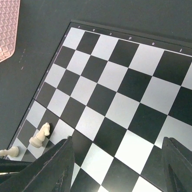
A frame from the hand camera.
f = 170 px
Identify whether the pawn at (9, 152) is left or right of the gripper in the image.
Answer:
Left.
Along the gripper frame's vertical axis, how far is the pawn at (9, 152) from where the gripper points?
Answer:
Down 11.5 cm.
How far does the knight at (40, 134) sit from the gripper fingertips?
Answer:
16.3 cm.
Along the approach axis only, how far from the fingertips to the pawn at (9, 152)?
Answer:
10.2 cm.
